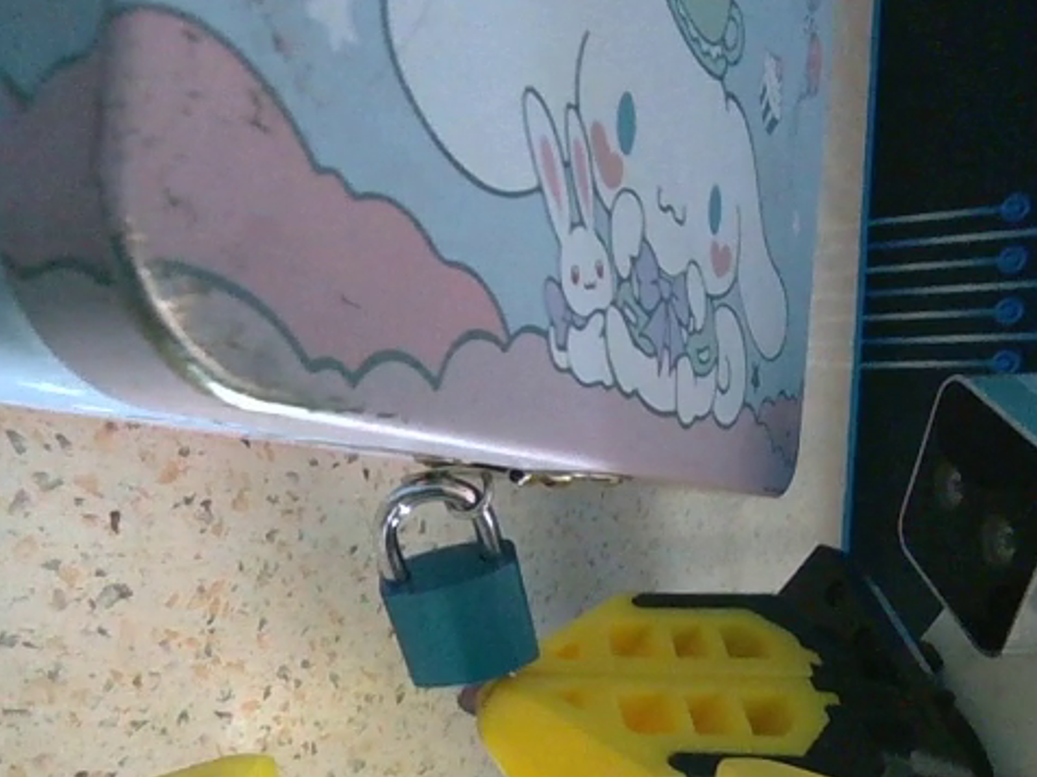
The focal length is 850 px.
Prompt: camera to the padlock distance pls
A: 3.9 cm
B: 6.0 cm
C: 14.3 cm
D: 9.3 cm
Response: C

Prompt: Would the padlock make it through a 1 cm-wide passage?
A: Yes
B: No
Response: B

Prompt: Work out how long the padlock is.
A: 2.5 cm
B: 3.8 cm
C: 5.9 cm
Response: B

